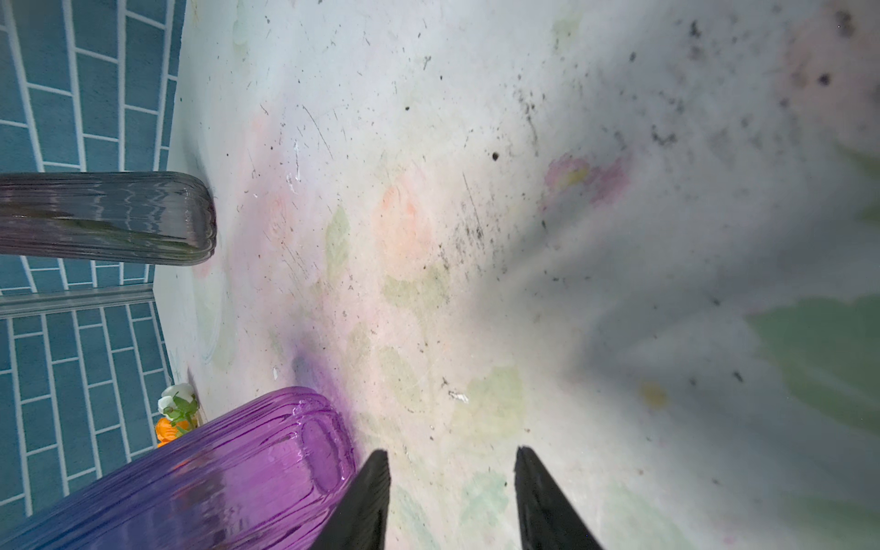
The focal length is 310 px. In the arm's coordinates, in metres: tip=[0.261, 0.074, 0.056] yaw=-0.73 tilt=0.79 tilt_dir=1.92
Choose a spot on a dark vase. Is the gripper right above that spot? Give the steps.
Dark vase: at (114, 216)
Going straight down, the gripper lands at: (520, 402)
Offset right in the image ≈ -0.423 m
Offset up in the image ≈ 0.087 m
Image right, in the arm's axes = (cos(yaw), sin(yaw)) = (cos(-0.73), sin(-0.73)) = (0.745, -0.667)
Image up, in the arm's axes = (-sin(yaw), cos(yaw)) = (0.667, 0.745)
Move = offset right × image right + offset up × image up = -0.423 × (0.745, -0.667) + 0.087 × (0.667, 0.745) = (-0.257, 0.347) m
Goal = tip + move = (0.261, 0.074) + (-0.257, 0.347) = (0.004, 0.421) m
Length of the move = √((-0.257)² + 0.347²) = 0.432 m
Lined up (within 0.02 m)? 0.432 ≥ 0.02, so no
